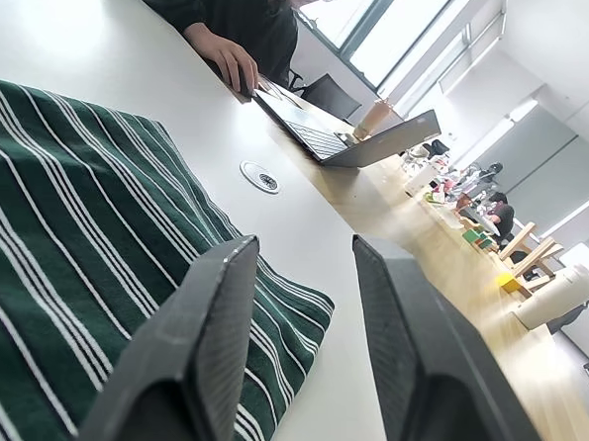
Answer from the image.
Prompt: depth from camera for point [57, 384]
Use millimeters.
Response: The depth is 115 millimeters.

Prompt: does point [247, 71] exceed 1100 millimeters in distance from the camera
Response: no

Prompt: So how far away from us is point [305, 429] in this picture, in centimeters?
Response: It's 17.2 centimeters away.

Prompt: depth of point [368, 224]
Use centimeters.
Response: 55.7 centimeters.

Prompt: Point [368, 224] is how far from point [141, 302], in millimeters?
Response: roughly 456 millimeters

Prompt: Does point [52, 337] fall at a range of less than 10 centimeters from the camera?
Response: no

